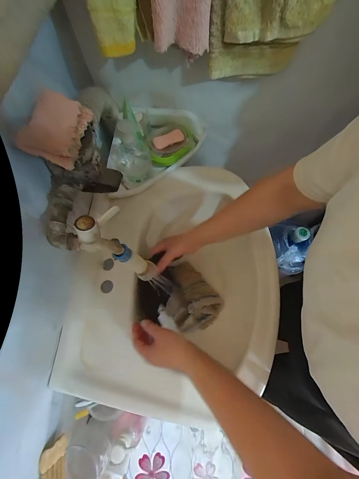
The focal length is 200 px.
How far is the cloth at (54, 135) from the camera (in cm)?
28.2
